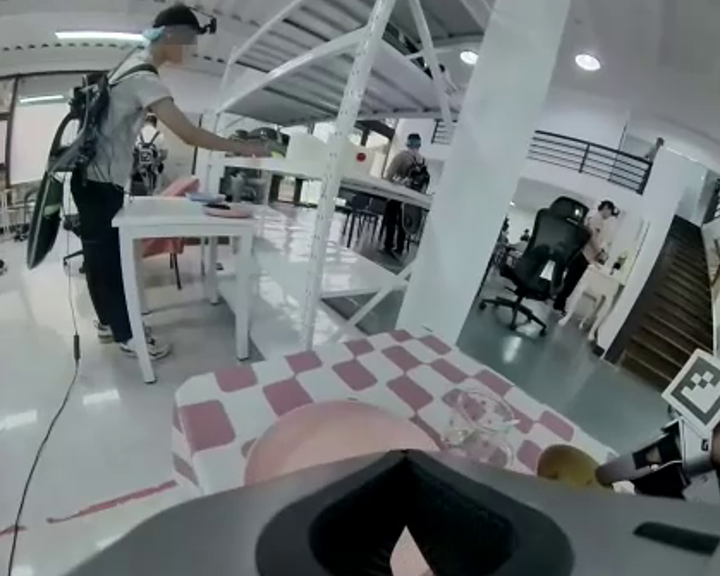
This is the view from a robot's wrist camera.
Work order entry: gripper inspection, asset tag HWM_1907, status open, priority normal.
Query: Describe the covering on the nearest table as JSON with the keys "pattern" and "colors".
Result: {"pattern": "checkered", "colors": ["dusky pink", "white"]}
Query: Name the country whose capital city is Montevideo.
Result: Montevideo is the capital of Uruguay.
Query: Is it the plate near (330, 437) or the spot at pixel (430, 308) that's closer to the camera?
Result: Of the plate near (330, 437) and the spot at pixel (430, 308), the lower depth value goes to the plate near (330, 437).
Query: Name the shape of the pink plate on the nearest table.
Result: Round
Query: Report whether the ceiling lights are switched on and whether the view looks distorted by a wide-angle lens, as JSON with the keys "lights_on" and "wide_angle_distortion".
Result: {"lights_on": true, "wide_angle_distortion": true}
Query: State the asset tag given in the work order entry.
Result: The asset tag is HWM_1907.
